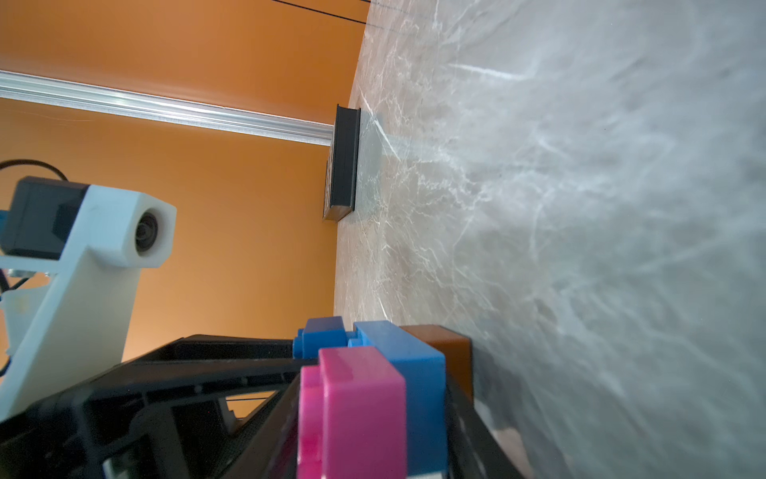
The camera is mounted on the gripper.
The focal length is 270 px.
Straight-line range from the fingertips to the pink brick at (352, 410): 36 mm.
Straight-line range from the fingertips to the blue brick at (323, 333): 43 mm.
